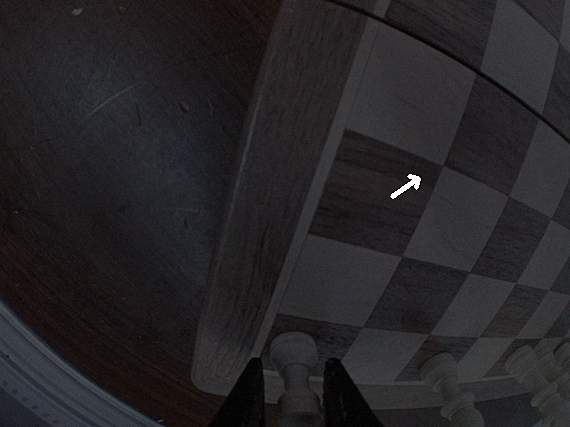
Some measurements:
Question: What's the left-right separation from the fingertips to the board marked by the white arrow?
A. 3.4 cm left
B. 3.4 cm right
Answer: B.

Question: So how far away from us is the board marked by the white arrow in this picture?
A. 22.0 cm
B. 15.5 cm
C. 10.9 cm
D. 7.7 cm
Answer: D.

